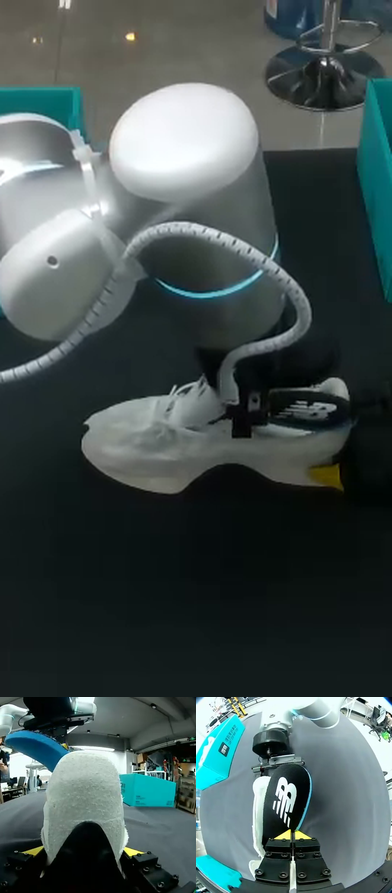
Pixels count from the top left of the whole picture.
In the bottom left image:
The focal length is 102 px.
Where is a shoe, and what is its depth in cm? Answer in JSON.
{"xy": [83, 797], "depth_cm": 7.0}
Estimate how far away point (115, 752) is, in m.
4.325
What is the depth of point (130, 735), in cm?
366.5
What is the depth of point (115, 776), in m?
0.074
